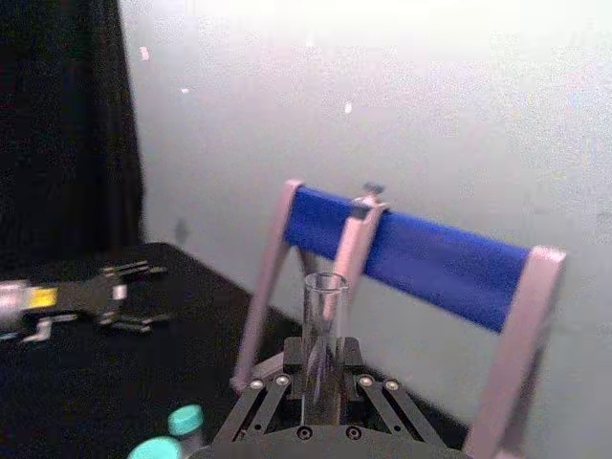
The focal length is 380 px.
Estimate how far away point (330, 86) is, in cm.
51.8
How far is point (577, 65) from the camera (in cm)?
32.6
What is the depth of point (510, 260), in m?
0.28
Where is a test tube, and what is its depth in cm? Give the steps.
Location: (316, 406)
Endpoints: (302, 347), (342, 349)
Span in the image = sqrt((342 - 302)^2 + (349 - 347)^2) = 40 px
Actual span ≈ 1.5 cm
Distance = focal length * actual span / span in the image = 380 * 1.5 / 40 = 14.2 cm
